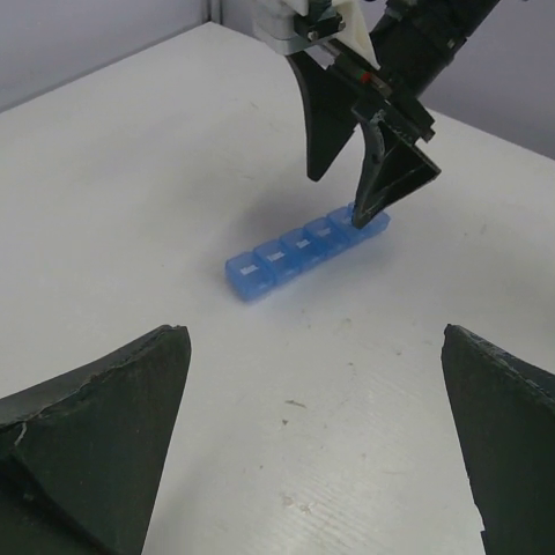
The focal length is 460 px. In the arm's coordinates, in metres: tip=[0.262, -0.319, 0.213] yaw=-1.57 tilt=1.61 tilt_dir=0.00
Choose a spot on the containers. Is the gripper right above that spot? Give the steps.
Containers: at (278, 257)
Going straight down, the gripper lands at: (278, 507)
Offset right in the image ≈ -0.013 m
Offset up in the image ≈ 0.195 m
Image right, in the arm's axes = (cos(yaw), sin(yaw)) = (cos(-1.57), sin(-1.57)) = (0.001, -1.000)
Image up, in the arm's axes = (-sin(yaw), cos(yaw)) = (1.000, 0.001)
Move = offset right × image right + offset up × image up = -0.013 × (0.001, -1.000) + 0.195 × (1.000, 0.001) = (0.195, 0.013) m
Target = tip + move = (0.262, -0.319) + (0.195, 0.013) = (0.457, -0.306) m
Distance to move = √(0.195² + 0.013²) = 0.195 m
Lined up (within 0.02 m)? 0.195 ≥ 0.02, so no
